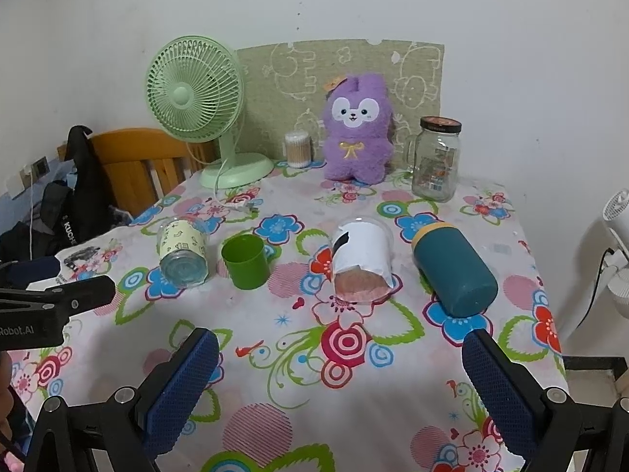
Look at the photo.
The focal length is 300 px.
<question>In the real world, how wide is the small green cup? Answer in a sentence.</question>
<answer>Edge to edge, the small green cup spans 47 millimeters.</answer>
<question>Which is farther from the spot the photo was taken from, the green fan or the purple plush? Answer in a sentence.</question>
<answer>From the camera's viewpoint, the farther of the green fan and the purple plush is the purple plush.</answer>
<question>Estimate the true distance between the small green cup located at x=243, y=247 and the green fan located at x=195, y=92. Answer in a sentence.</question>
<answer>The direct distance between the small green cup located at x=243, y=247 and the green fan located at x=195, y=92 works out to 312 millimeters.</answer>
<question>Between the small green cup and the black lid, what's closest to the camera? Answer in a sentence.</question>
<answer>In the depth comparison of the small green cup and the black lid, the closer one is the small green cup.</answer>
